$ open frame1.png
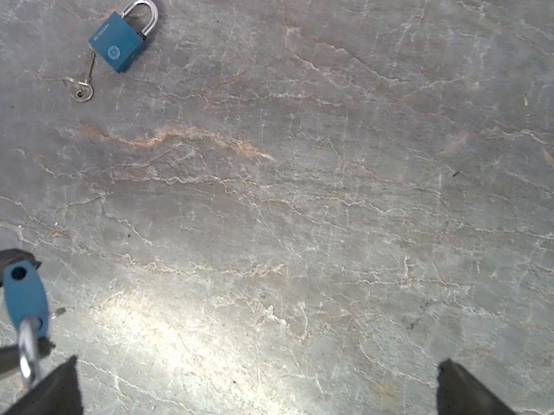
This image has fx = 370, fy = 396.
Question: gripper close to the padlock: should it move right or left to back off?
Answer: right

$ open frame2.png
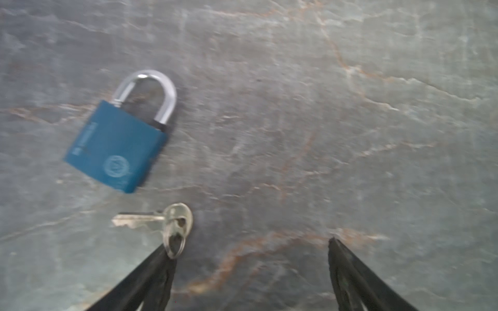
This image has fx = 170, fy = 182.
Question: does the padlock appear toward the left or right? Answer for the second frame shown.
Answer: left

